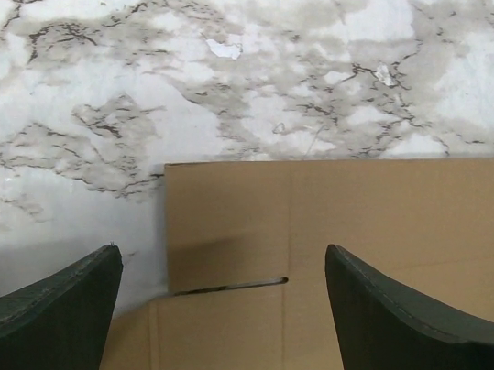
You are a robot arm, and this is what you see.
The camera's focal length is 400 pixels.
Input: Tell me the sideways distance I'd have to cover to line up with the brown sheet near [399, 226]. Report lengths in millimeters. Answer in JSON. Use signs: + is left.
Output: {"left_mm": -93}
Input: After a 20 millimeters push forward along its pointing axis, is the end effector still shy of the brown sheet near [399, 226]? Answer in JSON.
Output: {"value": true}
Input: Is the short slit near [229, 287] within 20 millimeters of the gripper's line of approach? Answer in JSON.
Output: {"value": false}
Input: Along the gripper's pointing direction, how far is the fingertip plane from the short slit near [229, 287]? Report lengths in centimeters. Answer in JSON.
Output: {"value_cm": 0.9}
